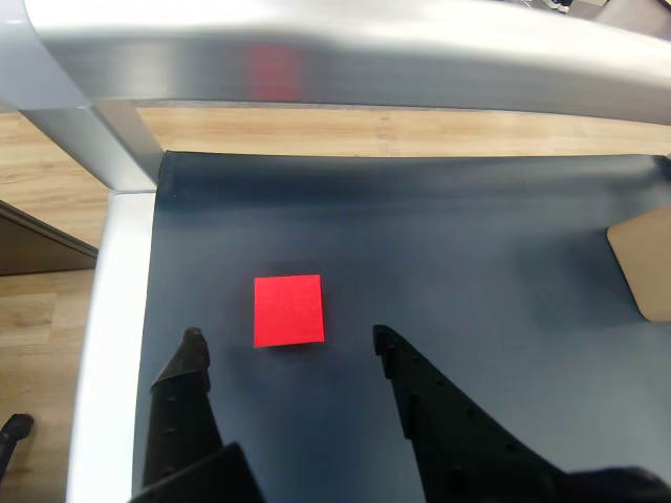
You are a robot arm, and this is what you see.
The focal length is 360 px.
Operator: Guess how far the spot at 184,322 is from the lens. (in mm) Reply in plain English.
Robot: I'd say 182 millimetres.
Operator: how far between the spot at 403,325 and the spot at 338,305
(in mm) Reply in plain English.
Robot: Estimated: 36 millimetres.
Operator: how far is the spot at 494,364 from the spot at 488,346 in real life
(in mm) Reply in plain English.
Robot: 9 millimetres
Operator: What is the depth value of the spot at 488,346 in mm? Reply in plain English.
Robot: Depth: 197 millimetres.
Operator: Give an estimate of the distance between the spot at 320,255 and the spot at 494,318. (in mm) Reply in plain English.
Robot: Close to 103 millimetres.
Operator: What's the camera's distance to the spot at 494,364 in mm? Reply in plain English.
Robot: Maybe 193 millimetres.
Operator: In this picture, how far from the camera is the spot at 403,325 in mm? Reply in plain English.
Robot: 195 millimetres, roughly.
